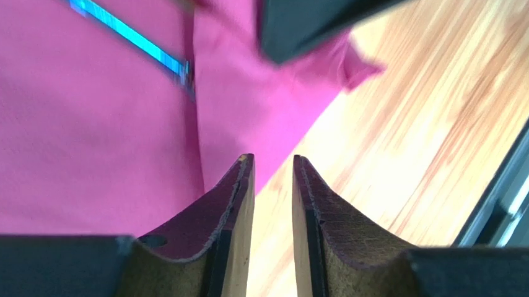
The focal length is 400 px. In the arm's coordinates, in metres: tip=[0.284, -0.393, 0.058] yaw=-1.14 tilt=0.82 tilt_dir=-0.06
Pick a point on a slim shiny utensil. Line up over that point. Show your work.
Slim shiny utensil: pixel (124, 32)
Where the gripper would land: (231, 140)
Gap right in the image ≈ -0.045 m
Gap up in the image ≈ 0.048 m
Image right, in the arm's axes = (cos(yaw), sin(yaw)) = (cos(-1.14), sin(-1.14)) = (0.418, -0.909)
Image up, in the arm's axes = (-sin(yaw), cos(yaw)) = (0.909, 0.418)
Move = gap right · image right + gap up · image up = -0.045 · (0.418, -0.909) + 0.048 · (0.909, 0.418) = (0.025, 0.061) m
Goal = tip + move = (0.284, -0.393) + (0.025, 0.061) = (0.309, -0.332) m
Distance to move = √(0.025² + 0.061²) = 0.066 m
Lined up already (within 0.02 m)? 0.066 ≥ 0.02, so no
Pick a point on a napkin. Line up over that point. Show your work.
Napkin: pixel (59, 111)
Where the gripper would land: (231, 140)
Gap right in the image ≈ -0.070 m
Gap up in the image ≈ 0.019 m
Image right, in the arm's axes = (cos(yaw), sin(yaw)) = (cos(-1.14), sin(-1.14)) = (0.418, -0.909)
Image up, in the arm's axes = (-sin(yaw), cos(yaw)) = (0.909, 0.418)
Move = gap right · image right + gap up · image up = -0.070 · (0.418, -0.909) + 0.019 · (0.909, 0.418) = (-0.012, 0.072) m
Goal = tip + move = (0.284, -0.393) + (-0.012, 0.072) = (0.272, -0.321) m
Distance to move = √((-0.012)² + 0.072²) = 0.073 m
Lined up already (within 0.02 m)? 0.073 ≥ 0.02, so no
